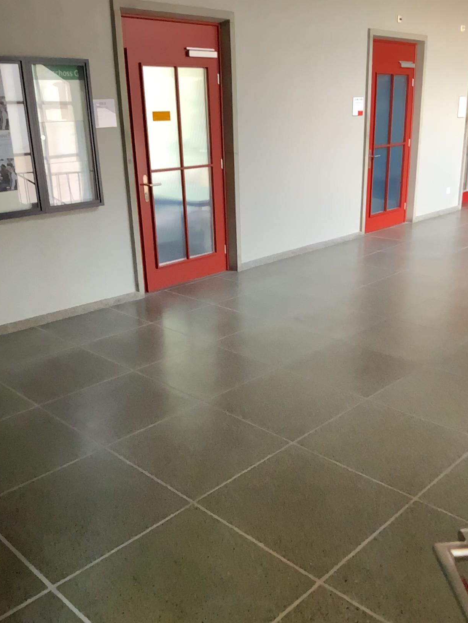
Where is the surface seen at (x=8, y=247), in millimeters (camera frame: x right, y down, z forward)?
(-1735, -494, 4713)

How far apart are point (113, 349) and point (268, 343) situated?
110 cm

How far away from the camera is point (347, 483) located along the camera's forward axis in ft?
8.89

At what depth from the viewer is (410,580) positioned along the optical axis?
2126 mm

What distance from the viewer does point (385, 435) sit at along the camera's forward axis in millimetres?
3111

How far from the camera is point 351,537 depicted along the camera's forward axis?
2.36 meters

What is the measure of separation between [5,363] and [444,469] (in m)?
2.89

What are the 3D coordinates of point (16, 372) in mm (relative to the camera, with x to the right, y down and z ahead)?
(-1421, 401, 3995)

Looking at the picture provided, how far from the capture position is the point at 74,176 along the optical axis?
4.93m

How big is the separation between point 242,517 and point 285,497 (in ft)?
0.74

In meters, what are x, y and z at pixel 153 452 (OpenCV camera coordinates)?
(-0.40, 0.70, 3.01)

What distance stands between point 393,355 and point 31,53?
3.40 meters

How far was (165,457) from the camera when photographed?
2.96 metres

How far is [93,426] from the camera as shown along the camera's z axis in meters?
3.28

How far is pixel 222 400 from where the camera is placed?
3536mm

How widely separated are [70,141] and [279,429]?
2985 mm

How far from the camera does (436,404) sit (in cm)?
341

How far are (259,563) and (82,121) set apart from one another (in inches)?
151
